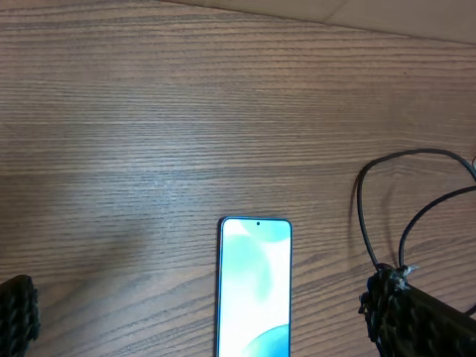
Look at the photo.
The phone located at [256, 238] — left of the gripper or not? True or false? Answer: false
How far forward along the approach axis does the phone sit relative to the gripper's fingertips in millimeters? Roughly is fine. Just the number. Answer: 181
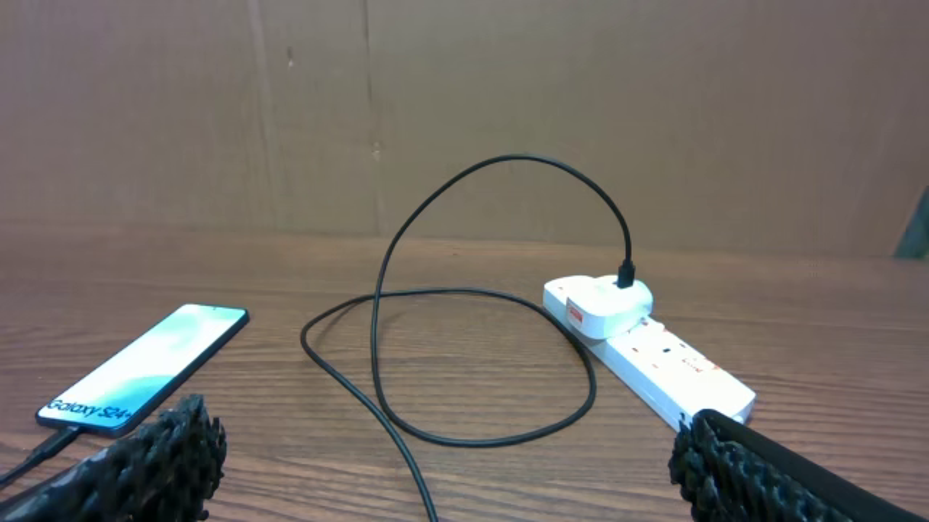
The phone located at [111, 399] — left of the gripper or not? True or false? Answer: true
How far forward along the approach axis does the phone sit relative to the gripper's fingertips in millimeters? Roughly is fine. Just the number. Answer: 201
